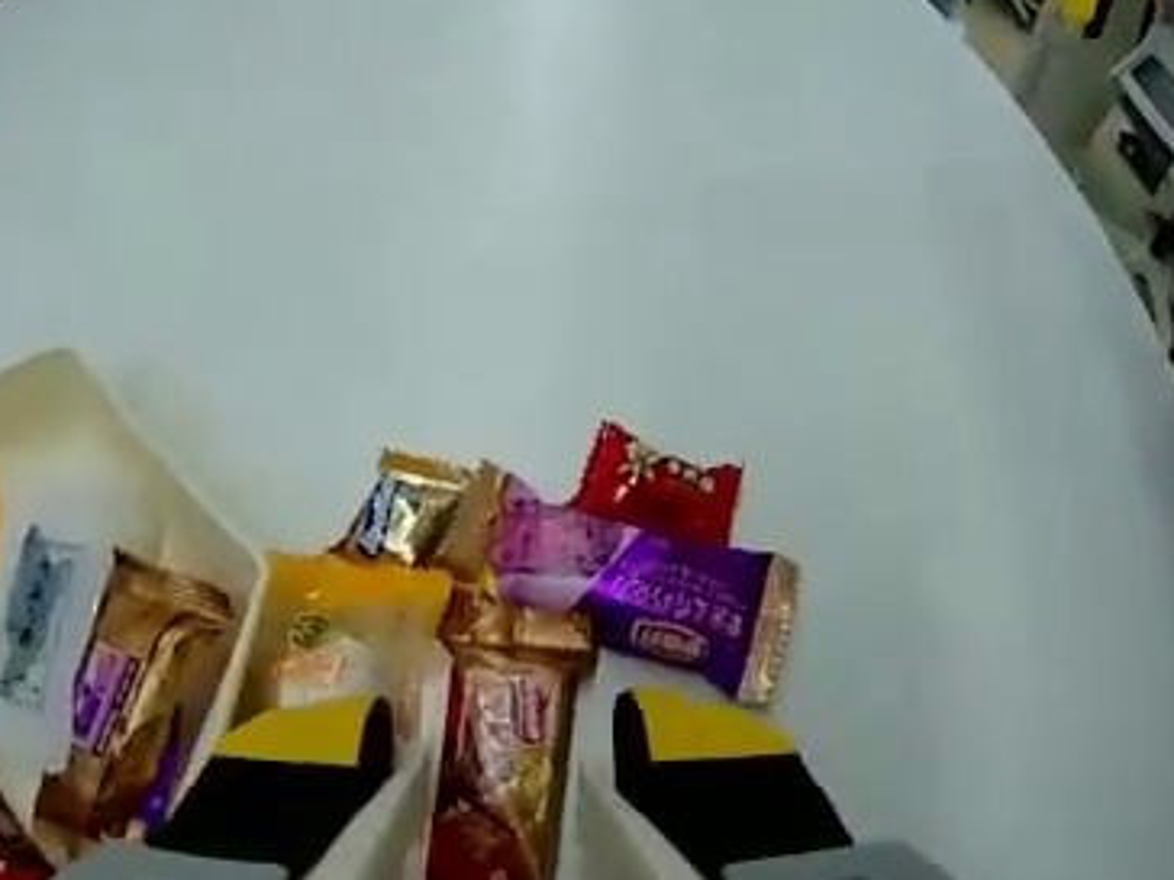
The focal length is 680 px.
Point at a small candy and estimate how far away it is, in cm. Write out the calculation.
Position in the image: (646, 488)
Edge pixels: (589, 463), (733, 513)
Apparent size = √((733 - 589)² + (513 - 463)²) = 152 px
Physical size ≈ 4.2 cm
Depth = focal length · physical size / apparent size = 680 · 4.2 / 152 = 18.8 cm
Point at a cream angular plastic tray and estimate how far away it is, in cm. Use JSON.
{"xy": [49, 430], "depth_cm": 19.3}
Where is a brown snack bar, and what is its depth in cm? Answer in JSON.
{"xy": [495, 833], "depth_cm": 12.5}
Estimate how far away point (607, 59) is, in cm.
33.8
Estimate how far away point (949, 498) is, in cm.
17.6
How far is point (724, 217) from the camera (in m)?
0.254
